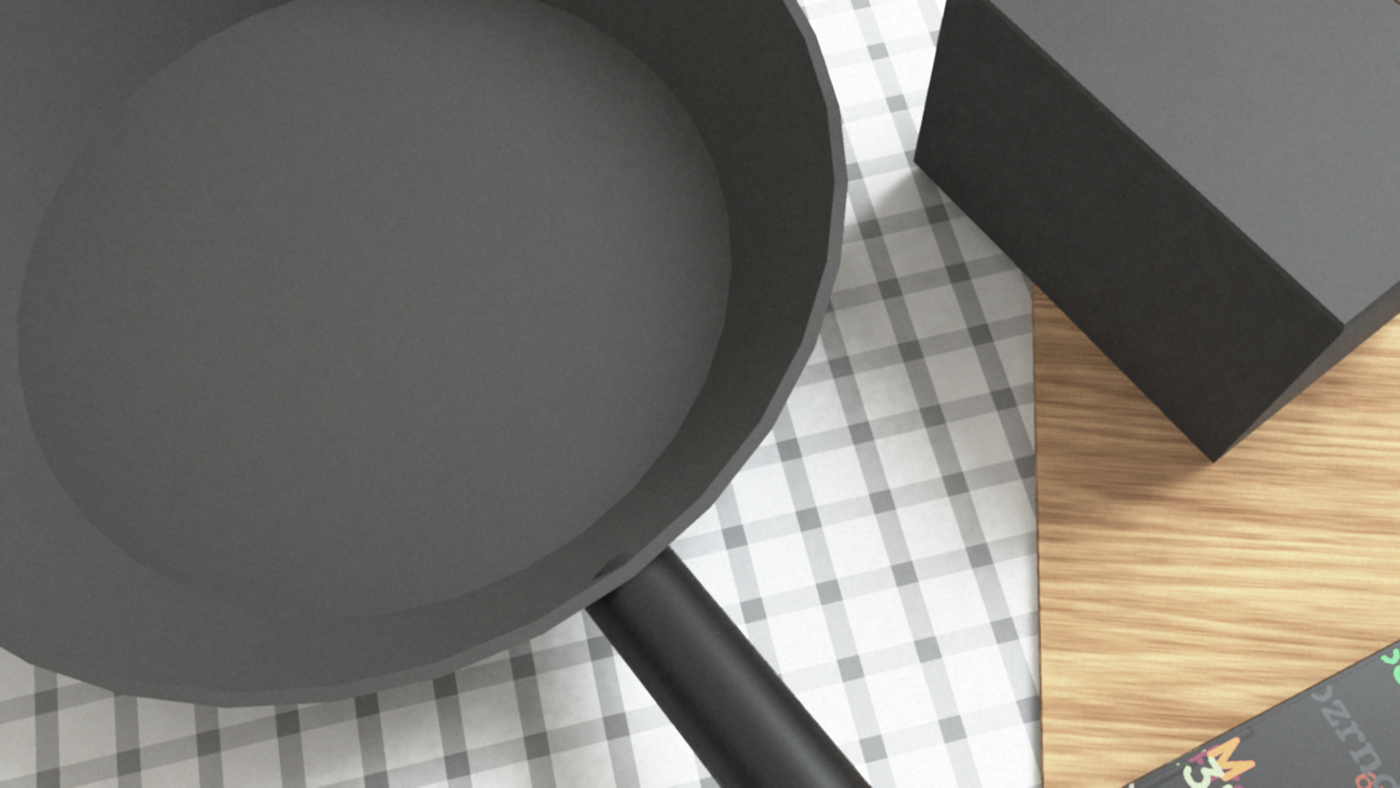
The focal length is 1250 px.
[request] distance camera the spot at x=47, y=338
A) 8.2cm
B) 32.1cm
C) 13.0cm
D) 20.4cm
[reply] B) 32.1cm
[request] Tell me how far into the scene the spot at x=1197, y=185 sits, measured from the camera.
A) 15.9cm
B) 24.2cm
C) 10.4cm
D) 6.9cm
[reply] B) 24.2cm
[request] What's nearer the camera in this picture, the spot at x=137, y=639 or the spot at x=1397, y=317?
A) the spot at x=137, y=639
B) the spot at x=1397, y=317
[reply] A) the spot at x=137, y=639
